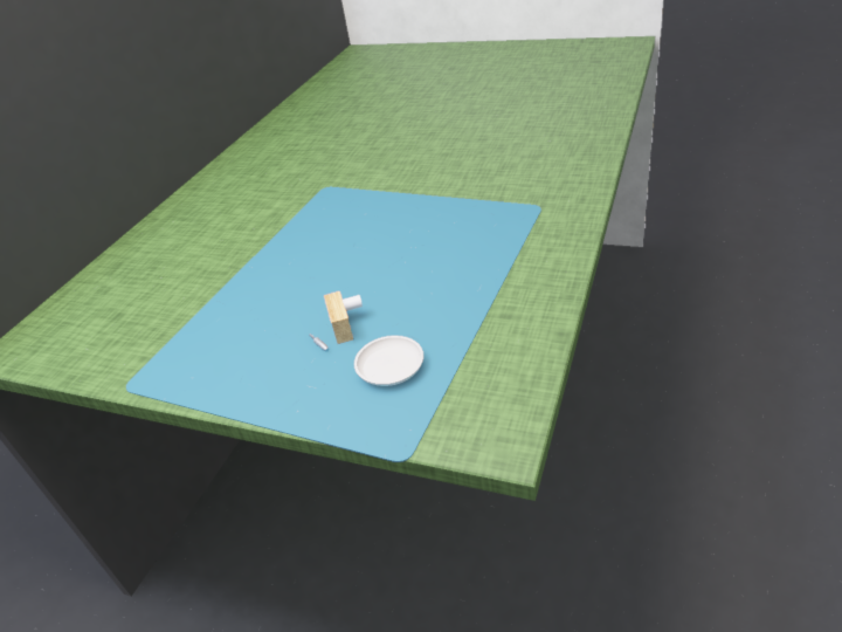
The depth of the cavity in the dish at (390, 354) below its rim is 1.1 cm.
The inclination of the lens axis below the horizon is 38 degrees.
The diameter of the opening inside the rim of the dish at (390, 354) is 8.5 cm.
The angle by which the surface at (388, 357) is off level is 0 degrees.
